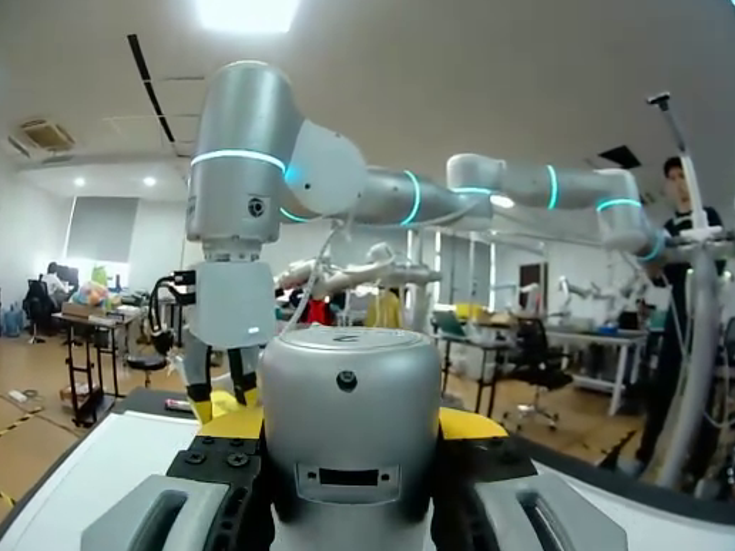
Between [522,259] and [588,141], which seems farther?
[522,259]

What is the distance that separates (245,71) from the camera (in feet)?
0.75

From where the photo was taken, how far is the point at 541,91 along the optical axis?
5.812 feet

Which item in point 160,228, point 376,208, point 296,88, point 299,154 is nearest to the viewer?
point 299,154

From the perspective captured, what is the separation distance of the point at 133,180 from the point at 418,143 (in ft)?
12.98

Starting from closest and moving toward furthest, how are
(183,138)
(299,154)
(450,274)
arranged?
(299,154)
(183,138)
(450,274)

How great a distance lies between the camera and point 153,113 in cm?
207.5

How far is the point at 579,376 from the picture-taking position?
288.2 centimetres

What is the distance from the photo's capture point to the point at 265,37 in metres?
1.47

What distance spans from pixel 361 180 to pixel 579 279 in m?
4.81

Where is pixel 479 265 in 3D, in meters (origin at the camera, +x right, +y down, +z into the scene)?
(1.900, -0.173, 4.885)

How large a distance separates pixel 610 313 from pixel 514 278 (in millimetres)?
2326

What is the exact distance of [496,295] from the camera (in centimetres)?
490.0

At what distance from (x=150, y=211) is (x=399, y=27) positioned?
14.025 feet

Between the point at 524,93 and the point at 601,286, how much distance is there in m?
2.71

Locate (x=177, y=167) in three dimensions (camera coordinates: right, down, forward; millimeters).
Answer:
(-2454, -1427, 3173)

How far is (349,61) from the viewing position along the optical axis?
1798 millimetres

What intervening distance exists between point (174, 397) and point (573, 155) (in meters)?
3.79

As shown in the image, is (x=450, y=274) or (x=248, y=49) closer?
(x=248, y=49)

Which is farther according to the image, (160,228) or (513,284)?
(513,284)

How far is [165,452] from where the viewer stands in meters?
0.27

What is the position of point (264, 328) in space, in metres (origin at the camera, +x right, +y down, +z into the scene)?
(-0.101, 0.052, 0.282)

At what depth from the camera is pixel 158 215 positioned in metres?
3.78
